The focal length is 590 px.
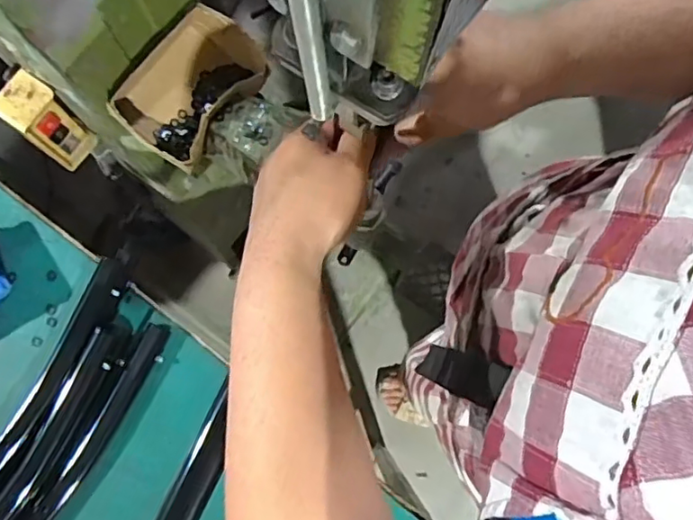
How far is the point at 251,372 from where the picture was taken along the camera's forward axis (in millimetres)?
285

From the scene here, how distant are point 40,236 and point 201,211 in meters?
0.468

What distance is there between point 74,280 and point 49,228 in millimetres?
65

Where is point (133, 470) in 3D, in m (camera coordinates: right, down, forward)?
(-0.209, 0.207, 0.571)

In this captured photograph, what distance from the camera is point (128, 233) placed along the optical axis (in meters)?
1.425

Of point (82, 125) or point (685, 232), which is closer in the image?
point (685, 232)

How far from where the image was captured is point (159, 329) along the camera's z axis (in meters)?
0.590

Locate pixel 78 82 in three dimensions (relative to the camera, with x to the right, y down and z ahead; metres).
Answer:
(-0.230, -0.153, 0.501)

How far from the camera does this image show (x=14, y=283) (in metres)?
0.597

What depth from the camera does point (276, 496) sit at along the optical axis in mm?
262

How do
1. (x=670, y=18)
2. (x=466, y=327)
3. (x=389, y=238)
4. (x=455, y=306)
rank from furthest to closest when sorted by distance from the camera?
1. (x=389, y=238)
2. (x=455, y=306)
3. (x=466, y=327)
4. (x=670, y=18)

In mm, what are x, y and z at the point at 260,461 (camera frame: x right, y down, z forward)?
(-40, 93, 270)

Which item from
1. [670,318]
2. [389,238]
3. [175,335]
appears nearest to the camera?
[670,318]

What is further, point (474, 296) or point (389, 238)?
point (389, 238)

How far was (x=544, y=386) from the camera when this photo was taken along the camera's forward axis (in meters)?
0.238

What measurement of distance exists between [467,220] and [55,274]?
3.152ft

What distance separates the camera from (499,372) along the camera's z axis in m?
0.362

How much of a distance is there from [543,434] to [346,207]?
0.515 feet

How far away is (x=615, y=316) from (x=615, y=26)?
0.644 ft

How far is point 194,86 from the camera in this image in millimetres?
603

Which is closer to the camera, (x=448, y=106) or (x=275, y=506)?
(x=275, y=506)

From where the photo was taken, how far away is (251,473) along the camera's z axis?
0.894 feet

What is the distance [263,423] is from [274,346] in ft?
0.121
